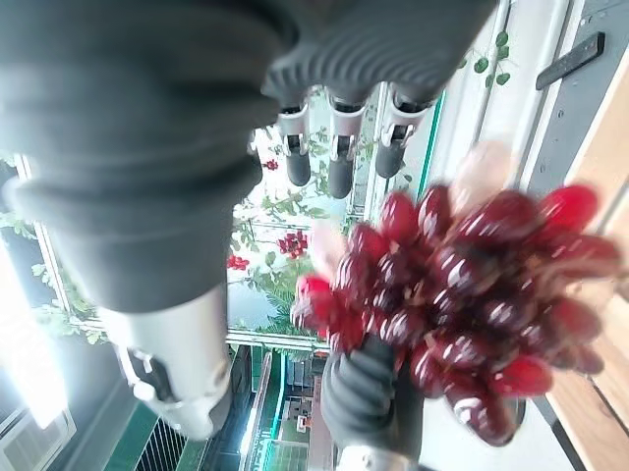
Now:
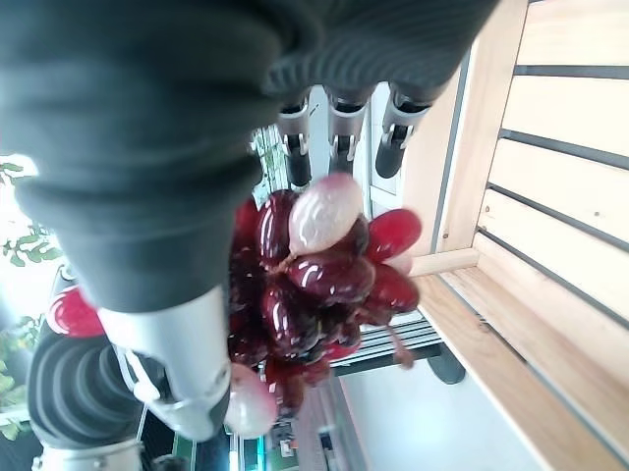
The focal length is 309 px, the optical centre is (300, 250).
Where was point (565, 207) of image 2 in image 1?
out of view
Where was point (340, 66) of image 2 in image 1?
on the gripper
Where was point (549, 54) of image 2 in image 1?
out of view
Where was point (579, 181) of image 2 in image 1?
out of view
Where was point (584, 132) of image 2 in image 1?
out of view
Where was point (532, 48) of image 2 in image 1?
out of view
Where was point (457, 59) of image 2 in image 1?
on the gripper
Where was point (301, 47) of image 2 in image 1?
on the gripper
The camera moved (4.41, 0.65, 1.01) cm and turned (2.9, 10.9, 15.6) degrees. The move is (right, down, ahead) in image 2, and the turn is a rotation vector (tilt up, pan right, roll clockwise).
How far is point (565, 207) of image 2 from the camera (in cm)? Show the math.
In image 1: out of view, so can't triangulate
Depth ≈ 33.3 cm
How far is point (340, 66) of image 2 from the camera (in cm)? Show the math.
In image 1: it moves with the camera, so can't triangulate
Depth ≈ 7.1 cm
